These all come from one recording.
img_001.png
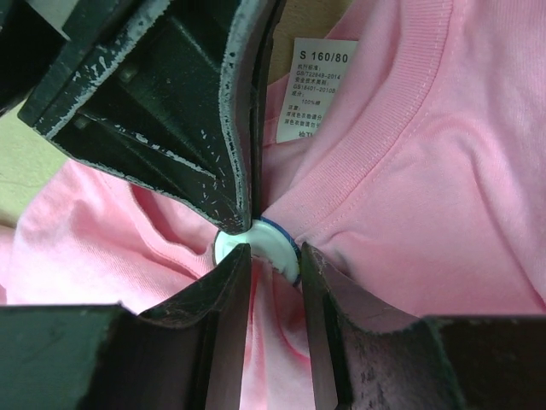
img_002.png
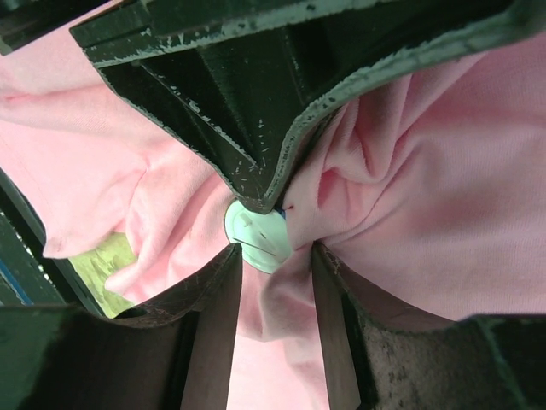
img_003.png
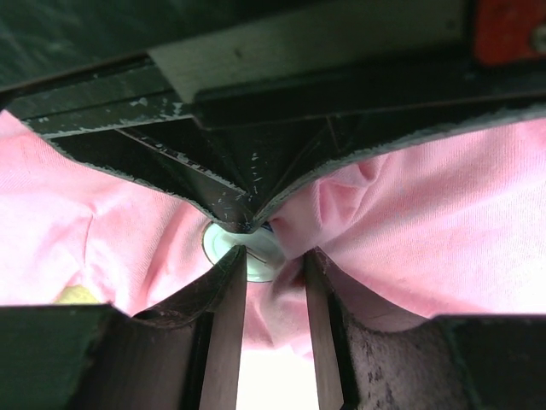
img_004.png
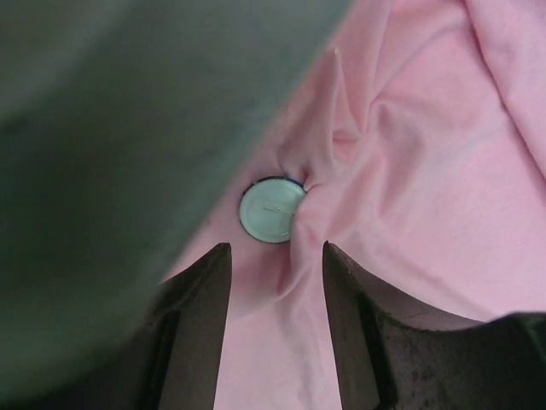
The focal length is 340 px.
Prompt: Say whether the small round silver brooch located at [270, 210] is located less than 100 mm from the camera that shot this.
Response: No.

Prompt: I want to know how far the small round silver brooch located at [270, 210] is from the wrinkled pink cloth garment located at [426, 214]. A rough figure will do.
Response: Approximately 101 mm.

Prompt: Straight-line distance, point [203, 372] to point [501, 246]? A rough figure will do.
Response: Approximately 224 mm.

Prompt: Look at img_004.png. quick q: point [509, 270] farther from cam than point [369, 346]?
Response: Yes.

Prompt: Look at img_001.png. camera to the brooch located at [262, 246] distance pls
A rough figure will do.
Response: Approximately 148 mm.

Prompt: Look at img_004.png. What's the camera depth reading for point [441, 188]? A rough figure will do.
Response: Approximately 207 mm.

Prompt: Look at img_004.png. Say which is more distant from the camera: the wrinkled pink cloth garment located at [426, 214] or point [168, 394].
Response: The wrinkled pink cloth garment located at [426, 214].

